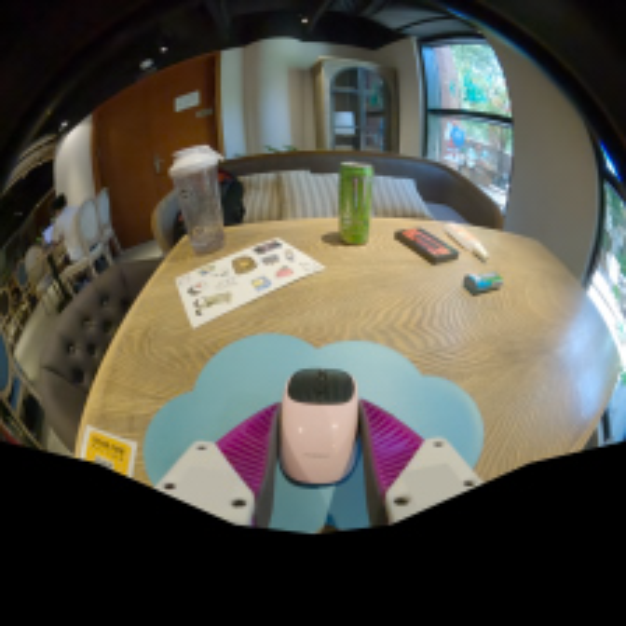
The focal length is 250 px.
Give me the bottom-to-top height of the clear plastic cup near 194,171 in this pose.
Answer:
About 0.202 m
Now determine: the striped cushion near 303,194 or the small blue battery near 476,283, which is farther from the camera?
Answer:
The striped cushion
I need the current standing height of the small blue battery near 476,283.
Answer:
About 0.022 m
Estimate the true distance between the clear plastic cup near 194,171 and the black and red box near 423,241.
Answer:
About 0.437 m
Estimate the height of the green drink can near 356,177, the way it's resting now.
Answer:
About 0.147 m
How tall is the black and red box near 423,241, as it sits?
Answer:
About 0.017 m
